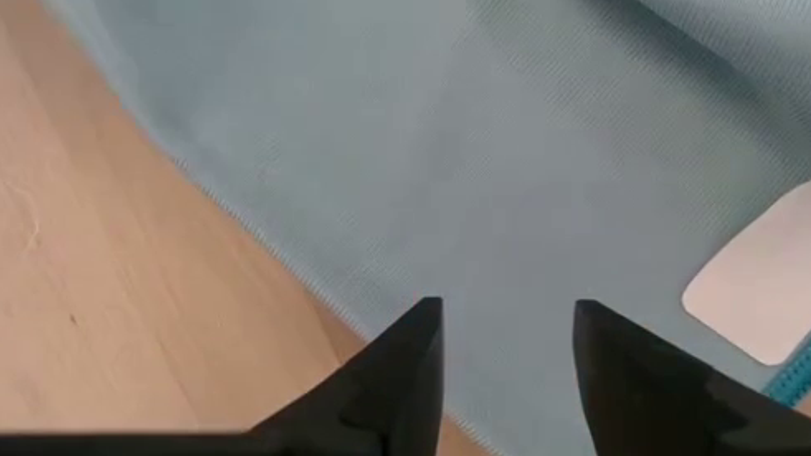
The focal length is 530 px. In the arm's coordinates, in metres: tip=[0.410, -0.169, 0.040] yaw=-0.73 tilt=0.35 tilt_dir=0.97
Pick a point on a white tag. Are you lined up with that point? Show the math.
White tag: pixel (775, 280)
Going straight down, the gripper lands at: (509, 306)
Gap right in the image ≈ 0.074 m
Gap up in the image ≈ 0.009 m
Image right, in the arm's axes = (cos(yaw), sin(yaw)) = (cos(-0.73), sin(-0.73)) = (0.745, -0.667)
Image up, in the arm's axes = (-sin(yaw), cos(yaw)) = (0.667, 0.745)
Move = gap right · image right + gap up · image up = 0.074 · (0.745, -0.667) + 0.009 · (0.667, 0.745) = (0.061, -0.043) m
Target = tip + move = (0.410, -0.169) + (0.061, -0.043) = (0.471, -0.212) m
Length of the move = √(0.061² + (-0.043)²) = 0.075 m
Lined up (within 0.02 m)? 0.075 ≥ 0.02, so no
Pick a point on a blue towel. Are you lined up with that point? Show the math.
Blue towel: pixel (493, 124)
Going straight down, the gripper lands at: (509, 306)
Gap right in the image ≈ -0.006 m
Gap up in the image ≈ 0.051 m
Image right, in the arm's axes = (cos(yaw), sin(yaw)) = (cos(-0.73), sin(-0.73)) = (0.745, -0.667)
Image up, in the arm's axes = (-sin(yaw), cos(yaw)) = (0.667, 0.745)
Move = gap right · image right + gap up · image up = -0.006 · (0.745, -0.667) + 0.051 · (0.667, 0.745) = (0.030, 0.042) m
Target = tip + move = (0.410, -0.169) + (0.030, 0.042) = (0.440, -0.127) m
Length of the move = √(0.030² + 0.042²) = 0.052 m
Lined up (within 0.02 m)? 0.052 ≥ 0.02, so no
